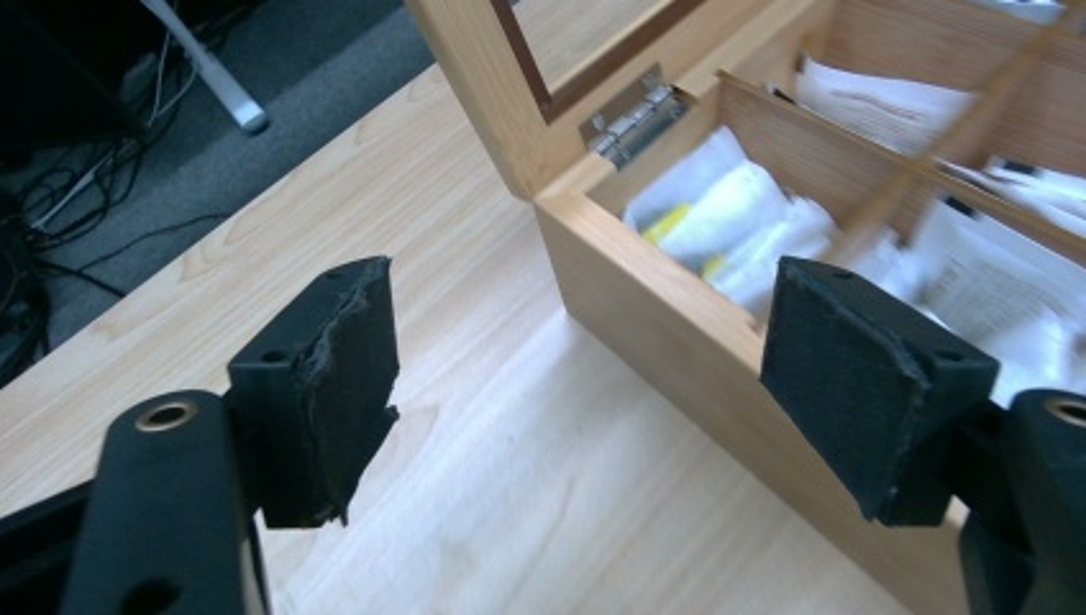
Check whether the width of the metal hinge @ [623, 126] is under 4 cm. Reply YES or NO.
YES
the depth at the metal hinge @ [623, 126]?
Somewhere near 18.7 cm.
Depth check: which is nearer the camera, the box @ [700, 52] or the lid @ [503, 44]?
The lid.
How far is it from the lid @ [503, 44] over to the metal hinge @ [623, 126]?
About 5.1 cm.
